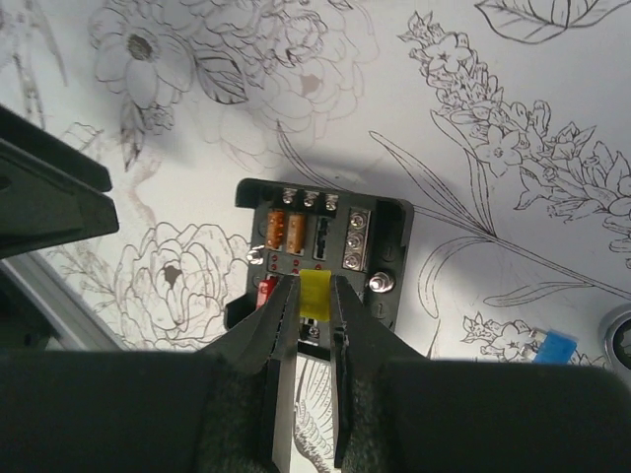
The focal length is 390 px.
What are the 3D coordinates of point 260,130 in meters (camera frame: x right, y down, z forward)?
(-0.034, -0.064, 0.230)

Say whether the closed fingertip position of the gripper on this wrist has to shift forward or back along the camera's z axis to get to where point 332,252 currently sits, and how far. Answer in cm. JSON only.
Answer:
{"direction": "forward", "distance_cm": 4.4}

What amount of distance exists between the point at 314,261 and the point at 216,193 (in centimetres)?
8.8

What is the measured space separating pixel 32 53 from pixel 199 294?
9.17 inches

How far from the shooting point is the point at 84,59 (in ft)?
0.908

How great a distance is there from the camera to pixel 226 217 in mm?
244

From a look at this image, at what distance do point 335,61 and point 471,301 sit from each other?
14.6cm

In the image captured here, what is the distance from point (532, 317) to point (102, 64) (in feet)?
1.033

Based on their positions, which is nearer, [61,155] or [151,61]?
[61,155]

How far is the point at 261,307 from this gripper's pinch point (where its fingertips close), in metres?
0.044

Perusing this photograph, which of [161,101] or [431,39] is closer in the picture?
[431,39]

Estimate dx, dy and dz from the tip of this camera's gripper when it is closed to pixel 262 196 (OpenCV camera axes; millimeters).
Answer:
(-24, -40, 57)

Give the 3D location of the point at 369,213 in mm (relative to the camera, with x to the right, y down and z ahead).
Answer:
(24, -12, 185)

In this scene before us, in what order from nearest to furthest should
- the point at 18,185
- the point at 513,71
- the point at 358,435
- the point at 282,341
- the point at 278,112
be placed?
the point at 358,435 → the point at 282,341 → the point at 18,185 → the point at 513,71 → the point at 278,112

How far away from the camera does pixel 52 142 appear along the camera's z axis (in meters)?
0.194

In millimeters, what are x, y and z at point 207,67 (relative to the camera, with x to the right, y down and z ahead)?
(-69, -107, 240)

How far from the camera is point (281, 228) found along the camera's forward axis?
0.649 feet

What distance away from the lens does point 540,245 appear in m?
0.182

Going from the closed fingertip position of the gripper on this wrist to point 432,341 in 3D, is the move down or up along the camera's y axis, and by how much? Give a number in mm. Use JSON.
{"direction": "down", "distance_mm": 36}

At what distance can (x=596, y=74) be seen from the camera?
16.8 cm

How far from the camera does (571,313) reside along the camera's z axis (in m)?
0.179

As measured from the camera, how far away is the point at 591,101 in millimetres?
169

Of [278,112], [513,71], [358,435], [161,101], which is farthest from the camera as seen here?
[161,101]

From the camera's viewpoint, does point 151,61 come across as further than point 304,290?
Yes

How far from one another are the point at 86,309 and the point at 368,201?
247 mm

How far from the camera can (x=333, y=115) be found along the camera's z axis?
0.698ft

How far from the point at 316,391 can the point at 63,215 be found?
165mm
